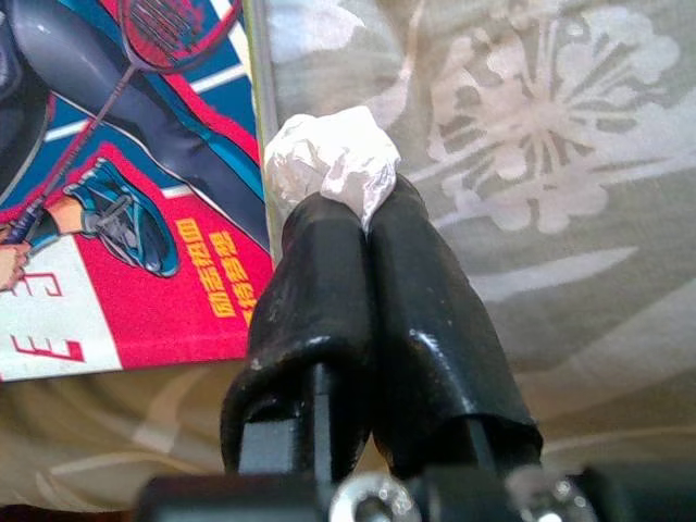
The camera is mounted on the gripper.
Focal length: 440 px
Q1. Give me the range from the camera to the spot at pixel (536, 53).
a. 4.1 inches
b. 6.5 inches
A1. a.

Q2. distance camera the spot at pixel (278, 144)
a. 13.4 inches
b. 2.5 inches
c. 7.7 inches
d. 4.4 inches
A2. d.

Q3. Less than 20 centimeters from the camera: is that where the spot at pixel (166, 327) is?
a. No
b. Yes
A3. b.

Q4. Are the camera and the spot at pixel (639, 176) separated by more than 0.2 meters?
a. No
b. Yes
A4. a.

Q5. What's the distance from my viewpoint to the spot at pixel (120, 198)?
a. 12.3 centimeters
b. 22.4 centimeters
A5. a.

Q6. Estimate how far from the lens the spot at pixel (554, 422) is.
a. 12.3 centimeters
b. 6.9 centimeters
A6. a.

